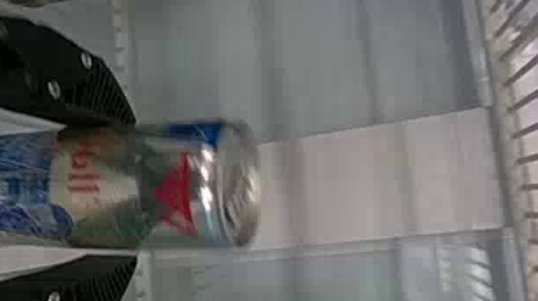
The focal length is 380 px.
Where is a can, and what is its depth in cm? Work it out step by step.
Location: (111, 188)
Endpoints: (100, 128), (102, 247)
Span in the image = √((102 − 100)² + (247 − 128)²) = 119 px
True span ≈ 4.9 cm
Distance = focal length × true span / span in the image = 380 × 4.9 / 119 = 15.6 cm
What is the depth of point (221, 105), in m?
0.324
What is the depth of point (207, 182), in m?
0.137
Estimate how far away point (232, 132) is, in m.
0.152
